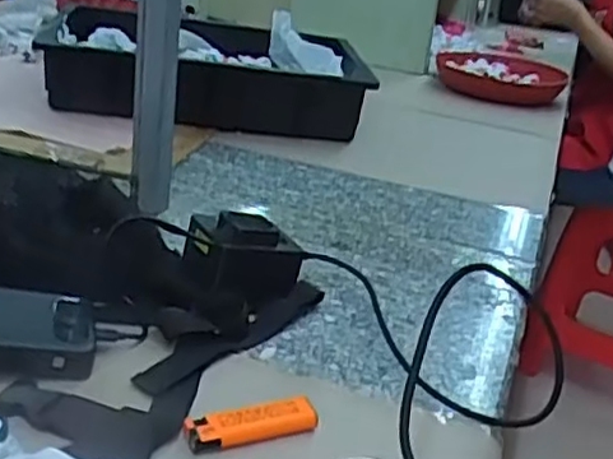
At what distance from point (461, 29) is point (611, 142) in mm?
610

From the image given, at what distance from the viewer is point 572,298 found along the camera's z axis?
2.377 meters

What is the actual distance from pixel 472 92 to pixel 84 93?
2.430 feet

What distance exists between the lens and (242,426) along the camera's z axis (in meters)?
0.499

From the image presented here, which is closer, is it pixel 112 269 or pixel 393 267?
pixel 112 269

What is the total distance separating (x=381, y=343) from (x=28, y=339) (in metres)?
0.262

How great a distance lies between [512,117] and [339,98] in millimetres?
489

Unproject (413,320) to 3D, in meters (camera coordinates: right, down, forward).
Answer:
(0.088, 0.075, 0.679)

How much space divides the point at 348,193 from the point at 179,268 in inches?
13.82

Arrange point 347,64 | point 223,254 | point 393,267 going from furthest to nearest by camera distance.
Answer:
point 347,64, point 393,267, point 223,254

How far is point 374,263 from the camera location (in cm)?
78.5

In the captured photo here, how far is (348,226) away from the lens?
87.0 cm

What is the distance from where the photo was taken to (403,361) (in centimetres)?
60.9

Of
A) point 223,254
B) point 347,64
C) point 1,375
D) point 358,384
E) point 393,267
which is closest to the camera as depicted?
point 1,375

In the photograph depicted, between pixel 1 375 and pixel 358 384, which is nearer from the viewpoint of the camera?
pixel 1 375

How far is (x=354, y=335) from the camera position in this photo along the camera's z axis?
645mm

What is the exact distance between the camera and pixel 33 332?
53.7cm

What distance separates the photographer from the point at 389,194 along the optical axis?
0.975m

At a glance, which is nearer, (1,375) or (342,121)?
(1,375)

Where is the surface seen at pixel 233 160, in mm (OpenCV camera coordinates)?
(-91, -87, 1024)

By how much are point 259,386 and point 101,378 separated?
108mm

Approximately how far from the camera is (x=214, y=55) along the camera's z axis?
4.133 feet

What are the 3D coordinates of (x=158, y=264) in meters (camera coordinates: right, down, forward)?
(-0.113, 0.027, 0.625)
